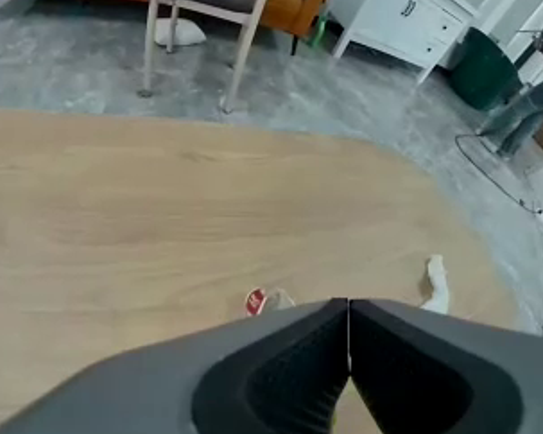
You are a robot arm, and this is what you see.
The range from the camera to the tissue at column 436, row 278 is 30.3 centimeters.
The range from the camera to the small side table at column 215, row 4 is 65.8 centimeters.
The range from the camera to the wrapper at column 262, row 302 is 23.0 centimeters.
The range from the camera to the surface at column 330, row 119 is 121.3 centimeters.
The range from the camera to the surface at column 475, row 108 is 219.0 centimeters.
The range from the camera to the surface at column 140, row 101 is 92.9 centimeters.
